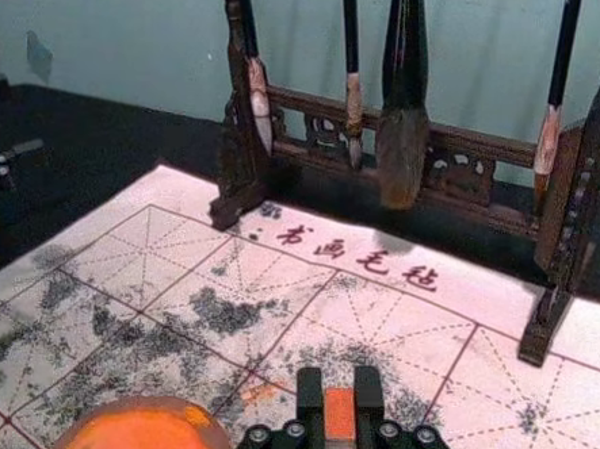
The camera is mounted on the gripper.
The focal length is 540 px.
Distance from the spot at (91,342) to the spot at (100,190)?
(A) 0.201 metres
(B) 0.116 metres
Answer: (A)
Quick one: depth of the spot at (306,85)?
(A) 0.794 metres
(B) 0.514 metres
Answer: (B)
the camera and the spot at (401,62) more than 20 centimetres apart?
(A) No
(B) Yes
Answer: (B)
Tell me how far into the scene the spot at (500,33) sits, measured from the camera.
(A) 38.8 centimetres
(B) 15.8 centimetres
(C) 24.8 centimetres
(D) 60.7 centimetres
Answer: (A)
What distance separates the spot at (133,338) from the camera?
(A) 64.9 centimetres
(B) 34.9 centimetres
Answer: (B)
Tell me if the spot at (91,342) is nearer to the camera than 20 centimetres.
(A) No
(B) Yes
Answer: (A)
